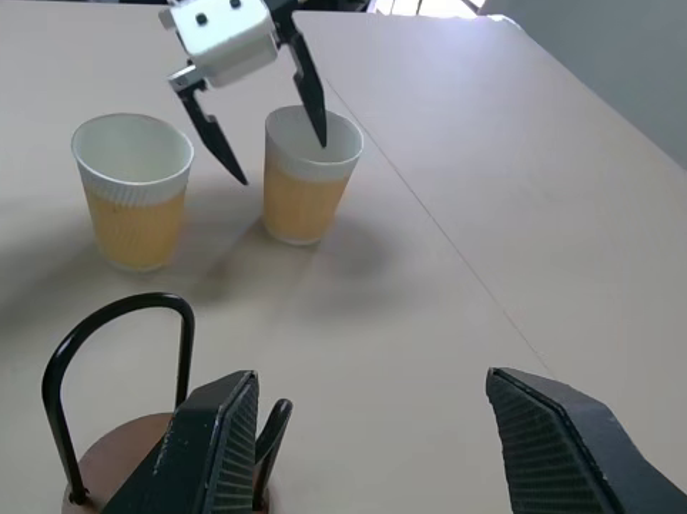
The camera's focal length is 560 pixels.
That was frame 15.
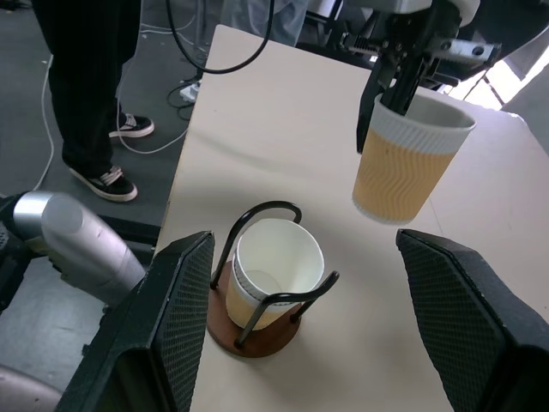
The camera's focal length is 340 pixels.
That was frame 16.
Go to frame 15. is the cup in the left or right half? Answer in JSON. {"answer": "left"}
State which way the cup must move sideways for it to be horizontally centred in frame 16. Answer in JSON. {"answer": "left"}
